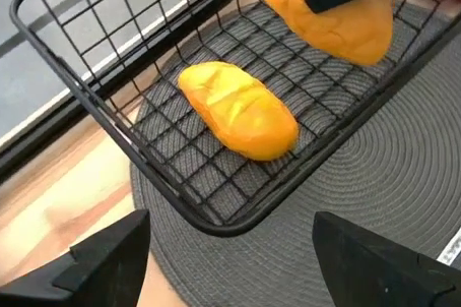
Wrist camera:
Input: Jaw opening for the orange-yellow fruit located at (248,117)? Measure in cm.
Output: around 5.5 cm
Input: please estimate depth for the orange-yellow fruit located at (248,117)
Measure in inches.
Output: around 9.9 in
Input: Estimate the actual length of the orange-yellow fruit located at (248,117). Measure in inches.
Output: around 4.1 in
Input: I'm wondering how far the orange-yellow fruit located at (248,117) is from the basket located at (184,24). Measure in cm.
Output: around 15.7 cm
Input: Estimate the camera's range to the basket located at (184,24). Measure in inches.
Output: around 13.6 in
